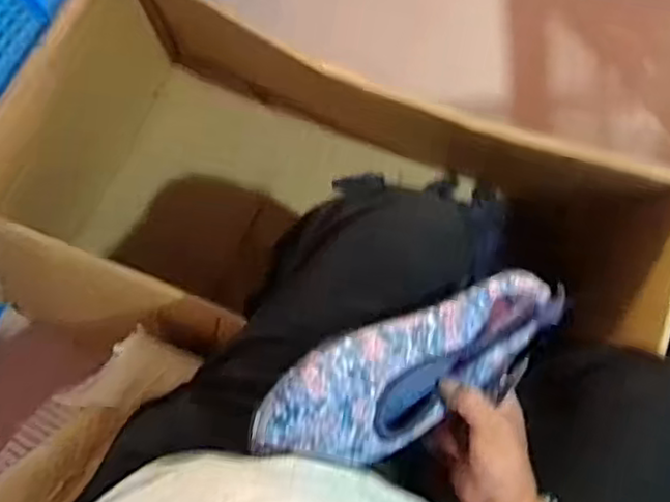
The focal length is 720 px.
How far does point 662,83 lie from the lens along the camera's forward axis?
3.858ft

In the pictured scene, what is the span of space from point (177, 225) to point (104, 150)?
144 mm

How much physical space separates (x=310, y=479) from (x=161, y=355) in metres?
0.32

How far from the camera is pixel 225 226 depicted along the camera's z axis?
1.04 metres

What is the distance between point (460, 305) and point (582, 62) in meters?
0.68

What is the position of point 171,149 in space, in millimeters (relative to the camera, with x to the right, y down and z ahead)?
(-258, -160, 1125)

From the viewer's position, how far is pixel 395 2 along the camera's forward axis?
1.19 m

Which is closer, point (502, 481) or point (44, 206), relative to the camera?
point (502, 481)

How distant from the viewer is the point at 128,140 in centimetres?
101.9

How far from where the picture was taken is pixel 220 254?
1042mm

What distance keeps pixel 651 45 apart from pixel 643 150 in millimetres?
199

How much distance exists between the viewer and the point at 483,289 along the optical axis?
583 millimetres

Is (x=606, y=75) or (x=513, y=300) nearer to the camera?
(x=513, y=300)

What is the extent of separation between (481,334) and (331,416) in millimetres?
141

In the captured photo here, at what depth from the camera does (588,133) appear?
1098mm

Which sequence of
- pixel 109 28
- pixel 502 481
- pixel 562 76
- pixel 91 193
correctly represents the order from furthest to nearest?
pixel 562 76 > pixel 91 193 > pixel 109 28 > pixel 502 481

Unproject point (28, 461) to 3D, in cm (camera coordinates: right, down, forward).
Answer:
(-29.1, 20.0, 67.7)

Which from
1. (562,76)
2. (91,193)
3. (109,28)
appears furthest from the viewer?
(562,76)

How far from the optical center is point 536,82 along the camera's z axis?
1137 millimetres

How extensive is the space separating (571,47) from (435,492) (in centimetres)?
75.1

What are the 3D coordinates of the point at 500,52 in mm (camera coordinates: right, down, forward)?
(262, -315, 1137)

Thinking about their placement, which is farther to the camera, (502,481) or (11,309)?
(11,309)

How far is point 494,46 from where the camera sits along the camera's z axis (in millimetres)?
1141
